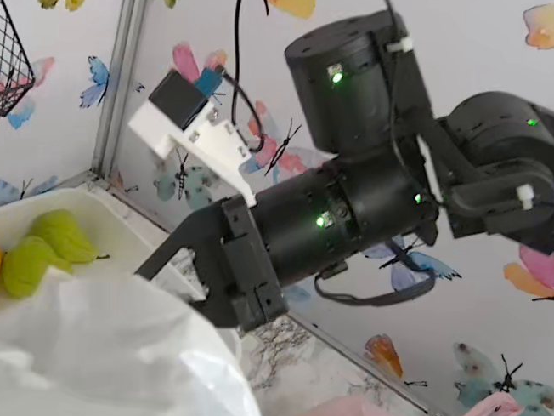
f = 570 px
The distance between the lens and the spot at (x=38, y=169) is 0.875 m.
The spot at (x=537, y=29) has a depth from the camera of 0.676 m.
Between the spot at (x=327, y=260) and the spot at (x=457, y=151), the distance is 0.083 m.
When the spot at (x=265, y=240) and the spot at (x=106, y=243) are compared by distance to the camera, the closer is the spot at (x=265, y=240).
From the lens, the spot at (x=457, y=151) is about 0.291 m away.
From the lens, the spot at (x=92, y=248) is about 0.778 m away.
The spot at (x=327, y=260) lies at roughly 0.315 m from the camera.
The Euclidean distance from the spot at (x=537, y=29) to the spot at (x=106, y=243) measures 0.603 m.
